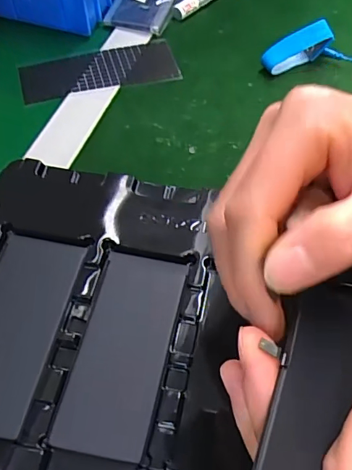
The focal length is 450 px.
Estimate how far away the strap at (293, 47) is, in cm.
43.9
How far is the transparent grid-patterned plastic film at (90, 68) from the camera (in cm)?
43.5
